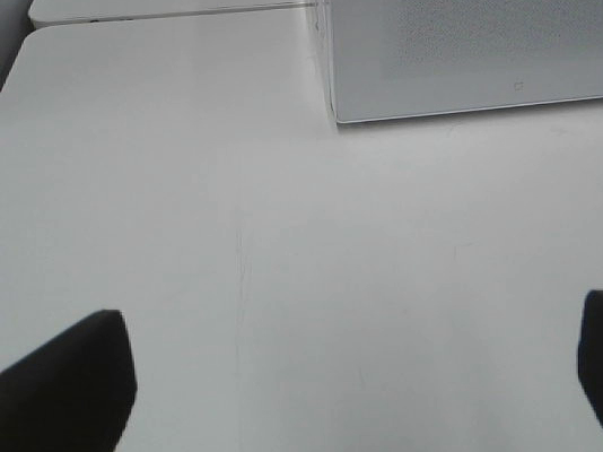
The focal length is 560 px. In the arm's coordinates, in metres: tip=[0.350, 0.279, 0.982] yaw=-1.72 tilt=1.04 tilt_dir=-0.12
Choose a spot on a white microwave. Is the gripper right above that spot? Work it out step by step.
White microwave: at (427, 35)
Going straight down, the gripper lands: below the picture
Offset right in the picture: about 0.053 m
Offset up in the picture: about 0.337 m
Picture right, in the arm's axes = (cos(yaw), sin(yaw)) = (cos(-1.72), sin(-1.72)) = (-0.149, -0.989)
Picture up, in the arm's axes = (-sin(yaw), cos(yaw)) = (0.989, -0.149)
Move = offset right * picture right + offset up * picture up = 0.053 * (-0.149, -0.989) + 0.337 * (0.989, -0.149) = (0.325, -0.103) m
New position = tip + move = (0.350, 0.279) + (0.325, -0.103) = (0.675, 0.176) m
Length of the move = sqrt(0.325^2 + (-0.103)^2) = 0.341 m
Lined up (within 0.02 m)? 0.341 >= 0.02, so no
